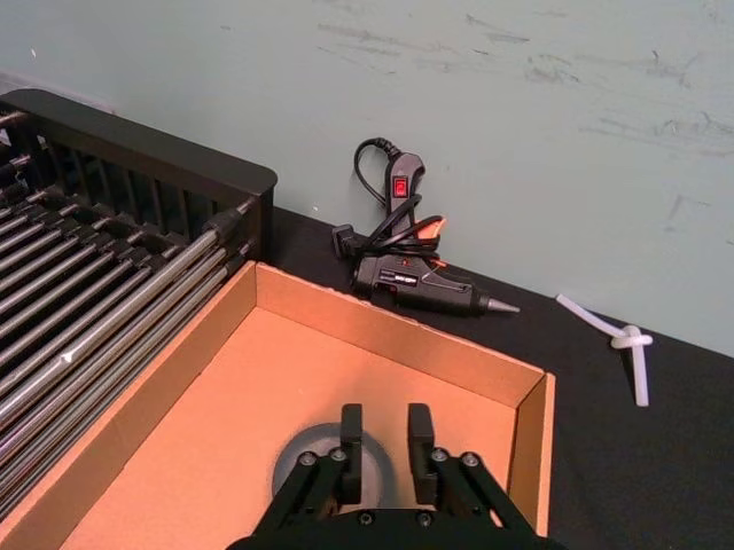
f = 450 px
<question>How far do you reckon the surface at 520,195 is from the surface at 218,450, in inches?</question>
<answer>about 10.2in</answer>
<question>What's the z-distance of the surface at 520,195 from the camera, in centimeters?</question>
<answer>about 32.8cm</answer>
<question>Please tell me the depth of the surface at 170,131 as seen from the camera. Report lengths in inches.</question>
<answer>about 16.2in</answer>
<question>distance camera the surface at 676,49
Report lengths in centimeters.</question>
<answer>about 24.6cm</answer>
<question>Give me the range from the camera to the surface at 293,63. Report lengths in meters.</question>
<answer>about 0.330m</answer>
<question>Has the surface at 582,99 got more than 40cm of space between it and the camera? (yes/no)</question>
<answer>no</answer>
